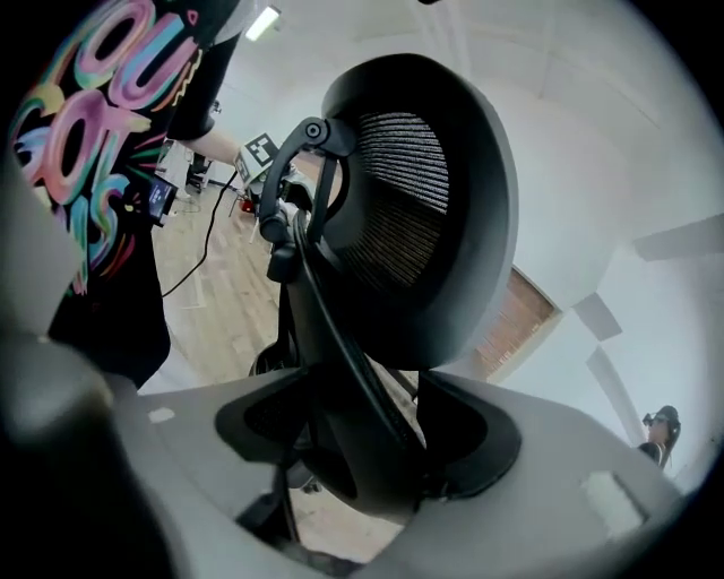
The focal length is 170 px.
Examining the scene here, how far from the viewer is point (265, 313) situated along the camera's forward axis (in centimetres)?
131.6

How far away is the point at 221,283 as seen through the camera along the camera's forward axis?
1271 millimetres

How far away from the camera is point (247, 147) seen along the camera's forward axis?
218mm

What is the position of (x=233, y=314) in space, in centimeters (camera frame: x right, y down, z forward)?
(-101.5, 21.1, 113.2)

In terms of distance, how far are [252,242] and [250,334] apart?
155.6cm

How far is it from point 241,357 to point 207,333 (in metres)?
0.31

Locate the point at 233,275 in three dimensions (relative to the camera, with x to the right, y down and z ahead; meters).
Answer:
(-1.278, -0.123, 1.433)

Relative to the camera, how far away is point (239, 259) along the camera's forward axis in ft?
5.43

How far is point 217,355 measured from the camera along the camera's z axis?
0.85 meters

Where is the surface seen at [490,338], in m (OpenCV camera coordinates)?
(0.999, 0.402, 1.140)

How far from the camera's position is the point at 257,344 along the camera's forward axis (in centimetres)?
107.0

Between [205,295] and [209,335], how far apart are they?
397mm

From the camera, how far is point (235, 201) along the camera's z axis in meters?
2.67

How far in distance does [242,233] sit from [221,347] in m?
1.88

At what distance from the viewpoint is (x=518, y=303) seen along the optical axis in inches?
40.20

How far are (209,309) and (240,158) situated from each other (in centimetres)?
131.0

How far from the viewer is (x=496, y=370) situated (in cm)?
111.5
